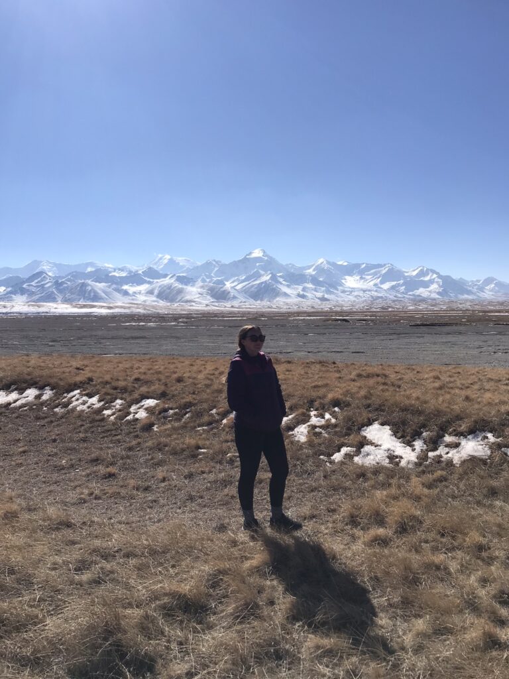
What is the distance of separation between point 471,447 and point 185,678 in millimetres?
6411

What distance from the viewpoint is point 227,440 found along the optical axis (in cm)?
891

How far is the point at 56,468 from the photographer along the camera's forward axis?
788 cm

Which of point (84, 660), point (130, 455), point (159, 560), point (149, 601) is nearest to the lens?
point (84, 660)

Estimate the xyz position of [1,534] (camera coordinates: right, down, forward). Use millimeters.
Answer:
(-2921, 2255, 4711)

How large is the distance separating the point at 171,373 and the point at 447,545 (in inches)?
449

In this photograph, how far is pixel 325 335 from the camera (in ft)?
157

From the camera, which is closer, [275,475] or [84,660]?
[84,660]

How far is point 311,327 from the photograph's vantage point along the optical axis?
63.9 m

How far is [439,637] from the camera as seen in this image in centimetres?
320

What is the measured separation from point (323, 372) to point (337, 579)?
11144 millimetres

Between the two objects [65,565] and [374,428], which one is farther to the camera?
[374,428]

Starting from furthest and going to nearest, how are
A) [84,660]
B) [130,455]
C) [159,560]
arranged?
[130,455]
[159,560]
[84,660]

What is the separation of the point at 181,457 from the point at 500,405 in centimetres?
683

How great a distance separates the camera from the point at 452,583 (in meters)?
3.90

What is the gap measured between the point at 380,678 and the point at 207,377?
1120 centimetres

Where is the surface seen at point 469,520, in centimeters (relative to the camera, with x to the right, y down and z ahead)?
(266, 224, 505)

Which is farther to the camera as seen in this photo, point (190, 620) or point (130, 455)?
point (130, 455)

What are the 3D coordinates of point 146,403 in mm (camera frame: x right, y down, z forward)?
(-3065, 1809, 11531)

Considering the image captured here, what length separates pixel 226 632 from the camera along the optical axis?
10.7 feet

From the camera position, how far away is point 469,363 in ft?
75.8

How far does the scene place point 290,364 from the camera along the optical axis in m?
18.4

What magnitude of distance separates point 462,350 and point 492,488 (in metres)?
27.0
